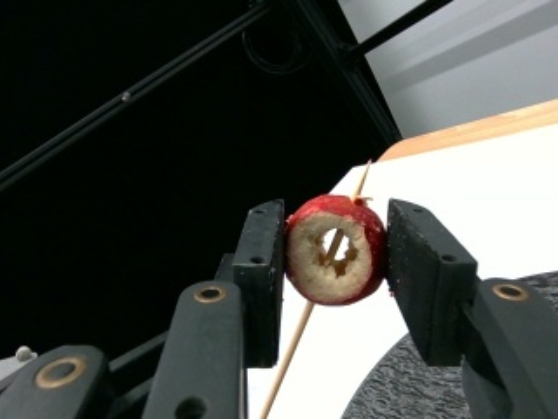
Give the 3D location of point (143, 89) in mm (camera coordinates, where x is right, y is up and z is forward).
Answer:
(-419, 374, 1209)

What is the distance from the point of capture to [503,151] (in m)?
0.351

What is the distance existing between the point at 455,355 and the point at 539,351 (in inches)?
0.99

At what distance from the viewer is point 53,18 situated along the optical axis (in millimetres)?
1130

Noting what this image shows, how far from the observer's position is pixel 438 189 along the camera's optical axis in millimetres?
373

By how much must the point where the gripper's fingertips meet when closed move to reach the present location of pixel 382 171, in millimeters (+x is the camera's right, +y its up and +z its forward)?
(126, 57, 397)

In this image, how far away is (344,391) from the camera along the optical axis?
243 millimetres

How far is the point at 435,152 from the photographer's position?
45.2cm

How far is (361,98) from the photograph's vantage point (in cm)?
144.2

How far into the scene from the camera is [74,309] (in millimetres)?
1162

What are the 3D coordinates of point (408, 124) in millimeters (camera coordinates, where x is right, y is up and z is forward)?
(576, 374, 1638)

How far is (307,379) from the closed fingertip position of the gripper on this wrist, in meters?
0.203

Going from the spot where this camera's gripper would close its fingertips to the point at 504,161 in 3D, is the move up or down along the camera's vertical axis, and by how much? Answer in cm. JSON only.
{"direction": "up", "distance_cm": 5.1}

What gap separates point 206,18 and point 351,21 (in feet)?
1.935

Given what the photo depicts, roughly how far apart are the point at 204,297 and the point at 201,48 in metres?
1.365

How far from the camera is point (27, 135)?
1108 millimetres

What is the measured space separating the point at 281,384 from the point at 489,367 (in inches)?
10.02

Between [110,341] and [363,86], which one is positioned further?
[363,86]

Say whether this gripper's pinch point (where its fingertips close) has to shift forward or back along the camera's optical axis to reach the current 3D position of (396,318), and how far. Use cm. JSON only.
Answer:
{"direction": "forward", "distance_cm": 15.5}

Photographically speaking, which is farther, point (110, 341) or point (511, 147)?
point (110, 341)

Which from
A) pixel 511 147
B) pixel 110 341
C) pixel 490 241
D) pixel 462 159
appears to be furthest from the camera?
pixel 110 341

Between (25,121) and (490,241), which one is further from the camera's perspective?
(25,121)

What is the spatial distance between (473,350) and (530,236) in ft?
0.727

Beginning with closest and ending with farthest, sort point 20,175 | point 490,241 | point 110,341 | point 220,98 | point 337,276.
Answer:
1. point 337,276
2. point 490,241
3. point 20,175
4. point 110,341
5. point 220,98

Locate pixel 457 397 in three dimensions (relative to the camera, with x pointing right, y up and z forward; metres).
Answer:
(0.087, -0.091, 0.177)

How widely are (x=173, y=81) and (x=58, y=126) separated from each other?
0.372 m

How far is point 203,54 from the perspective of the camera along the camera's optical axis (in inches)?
51.01
